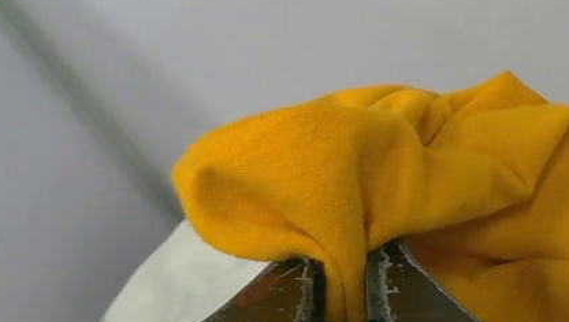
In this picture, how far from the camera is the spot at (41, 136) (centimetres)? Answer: Approx. 96.8 cm
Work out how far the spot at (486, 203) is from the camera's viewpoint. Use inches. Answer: Approx. 5.3 in
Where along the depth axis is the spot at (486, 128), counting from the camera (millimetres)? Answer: Approx. 151 mm
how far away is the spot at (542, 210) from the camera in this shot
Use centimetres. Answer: Approx. 14.7 cm
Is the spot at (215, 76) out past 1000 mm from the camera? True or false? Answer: False
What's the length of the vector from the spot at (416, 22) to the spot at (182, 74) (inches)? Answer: Approx. 14.7 in
